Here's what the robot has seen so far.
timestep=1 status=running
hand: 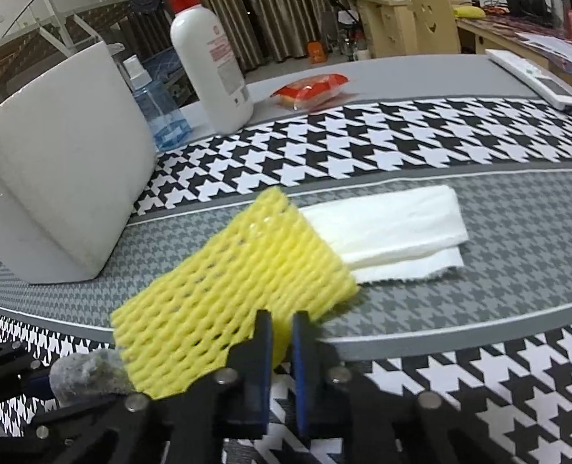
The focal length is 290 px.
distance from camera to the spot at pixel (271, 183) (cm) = 21.5
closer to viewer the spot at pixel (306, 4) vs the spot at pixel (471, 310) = spot at pixel (471, 310)
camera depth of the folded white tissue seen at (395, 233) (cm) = 13.2
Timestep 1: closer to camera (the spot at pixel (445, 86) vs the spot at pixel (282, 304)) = spot at pixel (282, 304)
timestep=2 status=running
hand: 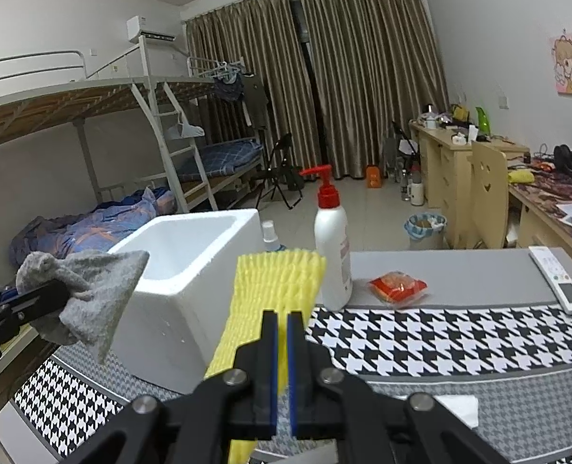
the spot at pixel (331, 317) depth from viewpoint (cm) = 38.9
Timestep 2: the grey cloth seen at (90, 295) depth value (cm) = 14.9
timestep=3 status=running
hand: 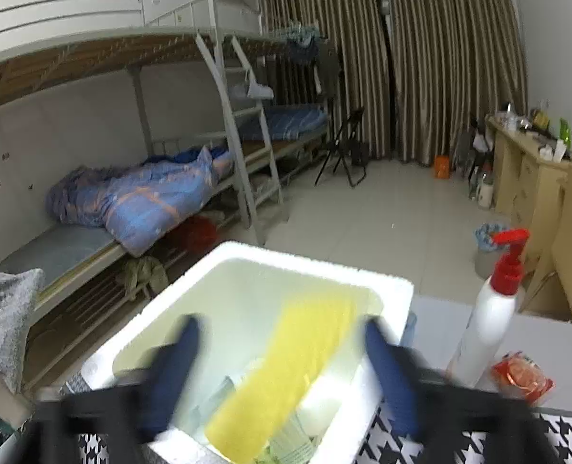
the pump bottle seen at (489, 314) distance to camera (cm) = 18.9
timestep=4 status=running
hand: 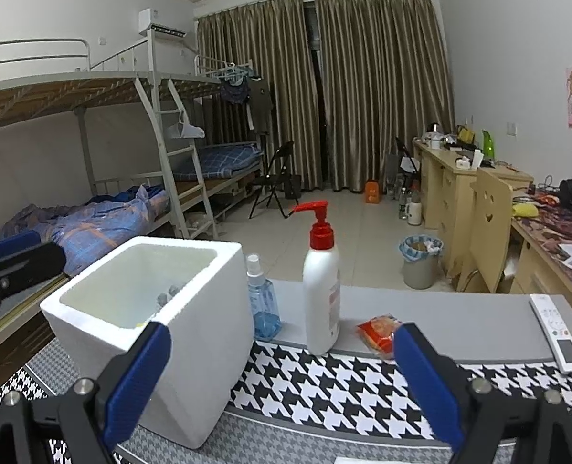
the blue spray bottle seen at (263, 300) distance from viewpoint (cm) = 38.1
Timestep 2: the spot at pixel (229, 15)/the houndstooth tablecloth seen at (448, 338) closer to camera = houndstooth tablecloth seen at (448, 338)
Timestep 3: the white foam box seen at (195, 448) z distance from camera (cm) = 10.5
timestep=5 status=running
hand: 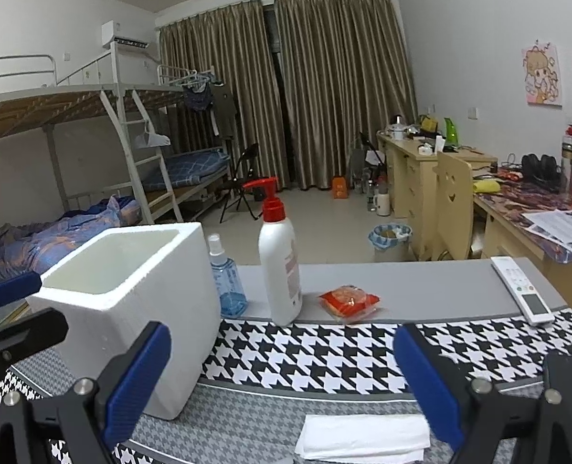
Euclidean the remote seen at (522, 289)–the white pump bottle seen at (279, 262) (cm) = 37.9
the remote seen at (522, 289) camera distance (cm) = 33.8
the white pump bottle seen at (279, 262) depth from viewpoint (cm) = 35.5
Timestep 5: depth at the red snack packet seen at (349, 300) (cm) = 38.6
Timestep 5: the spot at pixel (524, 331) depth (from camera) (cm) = 28.5
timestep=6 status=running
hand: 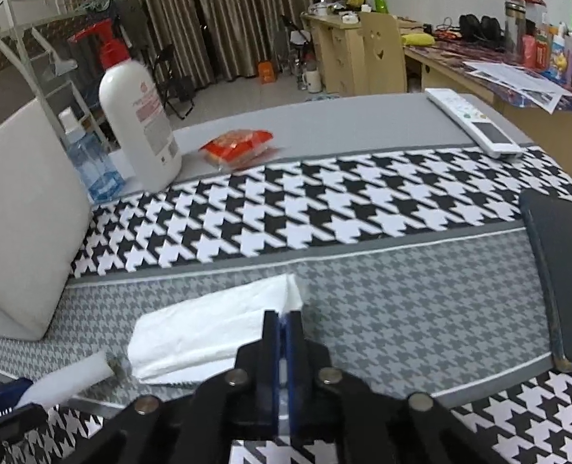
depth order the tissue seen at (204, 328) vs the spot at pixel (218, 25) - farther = spot at pixel (218, 25)
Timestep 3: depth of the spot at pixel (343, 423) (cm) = 11.4
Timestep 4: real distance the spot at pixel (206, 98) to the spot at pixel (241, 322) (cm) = 414.9
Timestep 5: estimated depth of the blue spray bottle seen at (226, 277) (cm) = 40.3
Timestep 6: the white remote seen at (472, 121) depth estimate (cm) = 27.7
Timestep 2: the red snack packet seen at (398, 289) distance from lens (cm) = 38.2
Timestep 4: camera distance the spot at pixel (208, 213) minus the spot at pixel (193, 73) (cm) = -133.7
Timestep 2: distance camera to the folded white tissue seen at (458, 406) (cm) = 20.1
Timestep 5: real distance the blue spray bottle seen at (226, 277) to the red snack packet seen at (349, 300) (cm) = 17.3
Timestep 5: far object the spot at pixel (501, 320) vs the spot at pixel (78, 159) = spot at pixel (78, 159)
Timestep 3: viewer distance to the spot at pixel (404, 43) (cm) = 267.6
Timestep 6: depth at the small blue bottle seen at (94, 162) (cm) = 28.8
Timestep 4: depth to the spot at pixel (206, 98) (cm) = 378.4
